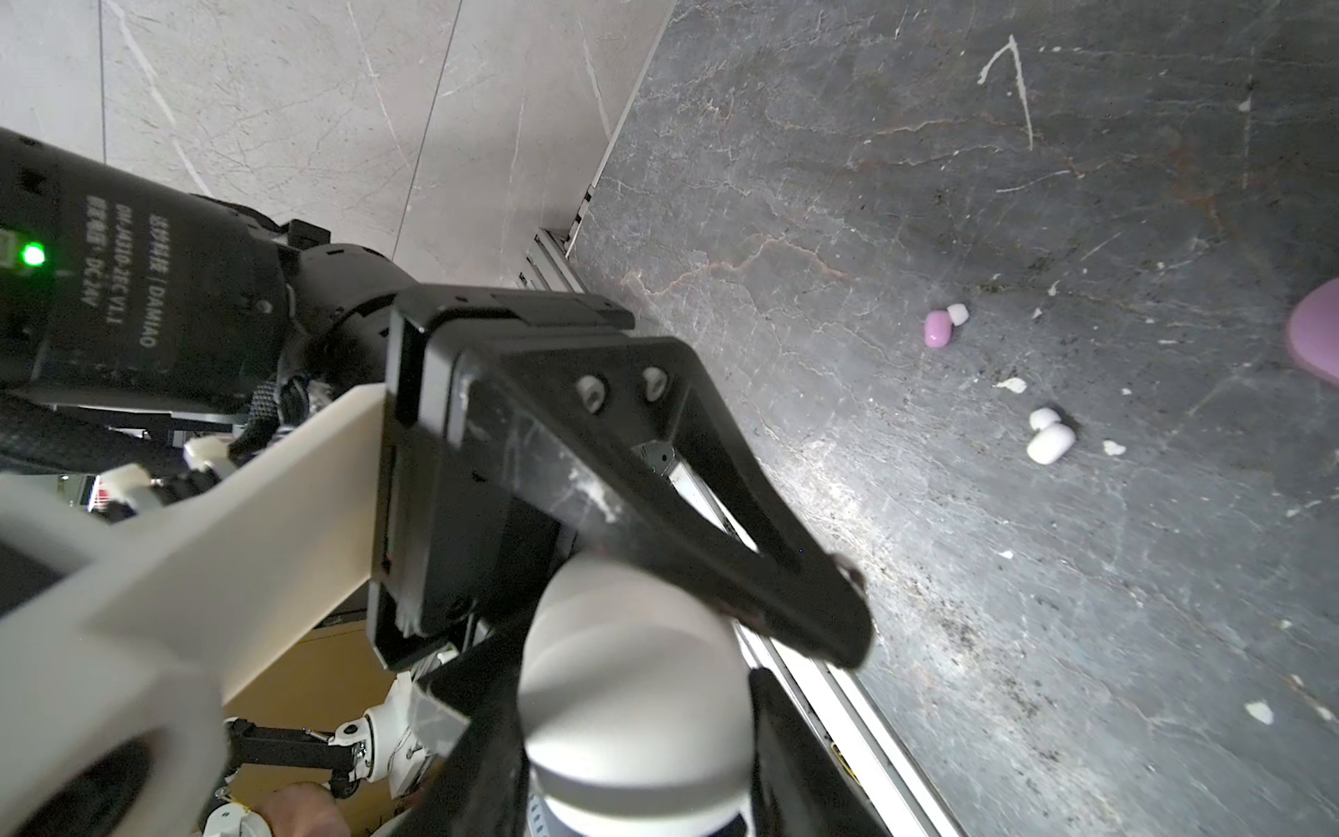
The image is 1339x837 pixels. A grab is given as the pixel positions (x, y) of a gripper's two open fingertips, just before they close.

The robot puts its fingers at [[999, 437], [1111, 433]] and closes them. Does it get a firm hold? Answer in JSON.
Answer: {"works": true}

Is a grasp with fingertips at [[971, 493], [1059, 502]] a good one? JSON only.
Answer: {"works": false, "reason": "misses"}

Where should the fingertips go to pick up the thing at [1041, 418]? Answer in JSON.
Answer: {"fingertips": [[1006, 437], [1103, 436]]}

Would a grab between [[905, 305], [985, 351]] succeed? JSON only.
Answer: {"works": true}

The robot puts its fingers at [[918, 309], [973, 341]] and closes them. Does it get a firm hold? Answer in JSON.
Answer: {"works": true}

